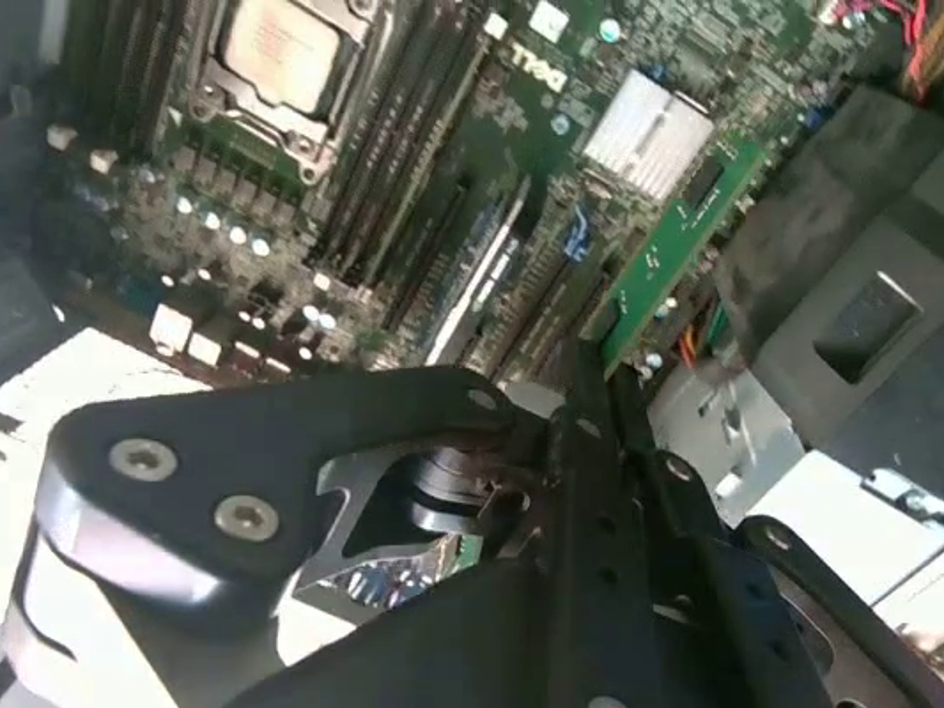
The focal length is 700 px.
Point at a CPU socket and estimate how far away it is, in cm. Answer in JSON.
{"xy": [277, 66], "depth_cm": 30.9}
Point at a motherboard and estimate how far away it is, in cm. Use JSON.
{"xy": [312, 184], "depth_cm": 34.3}
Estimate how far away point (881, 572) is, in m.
0.26
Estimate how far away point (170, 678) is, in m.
0.07
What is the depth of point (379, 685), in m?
0.07
